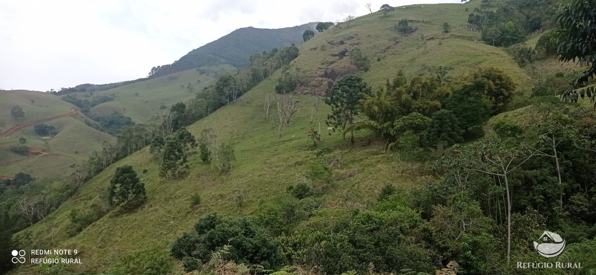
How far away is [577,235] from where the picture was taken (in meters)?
11.8

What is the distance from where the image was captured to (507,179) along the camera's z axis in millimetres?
15867

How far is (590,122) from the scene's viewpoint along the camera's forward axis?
53.1 feet

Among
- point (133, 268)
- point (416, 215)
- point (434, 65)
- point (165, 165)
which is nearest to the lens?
point (133, 268)

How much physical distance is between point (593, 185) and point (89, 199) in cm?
5449

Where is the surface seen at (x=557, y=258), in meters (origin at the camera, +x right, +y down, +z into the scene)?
(7.61, 3.54, 8.92)

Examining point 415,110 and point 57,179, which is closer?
point 415,110

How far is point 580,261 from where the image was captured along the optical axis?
7922 millimetres

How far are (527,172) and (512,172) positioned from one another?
73 cm

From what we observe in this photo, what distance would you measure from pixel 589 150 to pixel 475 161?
5371 mm

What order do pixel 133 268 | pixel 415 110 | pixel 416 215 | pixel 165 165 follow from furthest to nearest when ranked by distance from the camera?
1. pixel 165 165
2. pixel 415 110
3. pixel 416 215
4. pixel 133 268

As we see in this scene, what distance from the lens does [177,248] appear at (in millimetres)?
15109

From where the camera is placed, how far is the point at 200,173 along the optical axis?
40.3 meters

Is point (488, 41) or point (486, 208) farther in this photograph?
point (488, 41)

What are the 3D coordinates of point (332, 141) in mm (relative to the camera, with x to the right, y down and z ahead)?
(4732, 595, 42156)

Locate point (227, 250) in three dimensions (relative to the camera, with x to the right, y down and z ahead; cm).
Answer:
(-285, 457, 1231)

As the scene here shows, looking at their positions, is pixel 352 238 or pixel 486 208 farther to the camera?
pixel 486 208

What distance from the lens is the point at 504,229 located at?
13.8 metres

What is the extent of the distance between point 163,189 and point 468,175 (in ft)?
114

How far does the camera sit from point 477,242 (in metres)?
12.2

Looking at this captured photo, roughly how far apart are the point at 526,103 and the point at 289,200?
26388 millimetres

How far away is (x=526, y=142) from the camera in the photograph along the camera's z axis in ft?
65.1

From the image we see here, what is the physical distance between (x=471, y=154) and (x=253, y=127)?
47.0 m
